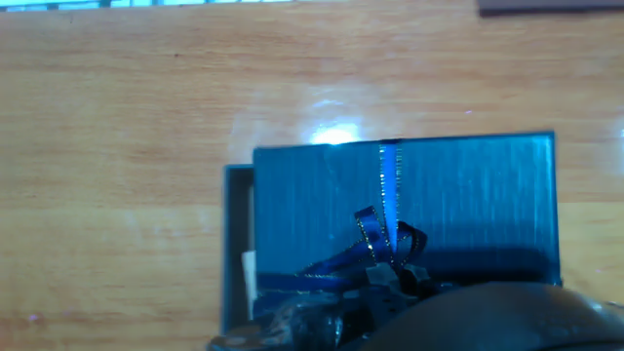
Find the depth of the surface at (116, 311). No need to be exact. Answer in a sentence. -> The distance between the lens and the surface at (116, 311) is 379 mm.
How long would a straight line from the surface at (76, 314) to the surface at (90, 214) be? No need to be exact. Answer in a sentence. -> A string stretched from the surface at (76, 314) to the surface at (90, 214) would measure 86 mm.
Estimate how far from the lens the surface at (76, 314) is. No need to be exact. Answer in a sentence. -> The z-distance from the camera to the surface at (76, 314) is 380 mm.
